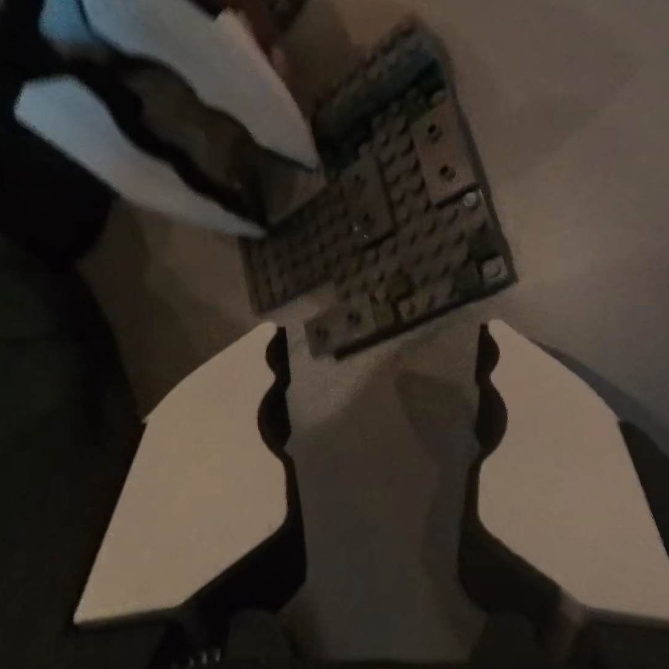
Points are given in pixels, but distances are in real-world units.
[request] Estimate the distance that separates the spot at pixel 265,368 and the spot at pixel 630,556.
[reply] ~75 mm
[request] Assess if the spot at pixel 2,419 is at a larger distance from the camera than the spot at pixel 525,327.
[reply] yes
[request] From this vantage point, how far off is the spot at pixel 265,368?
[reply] ~108 mm
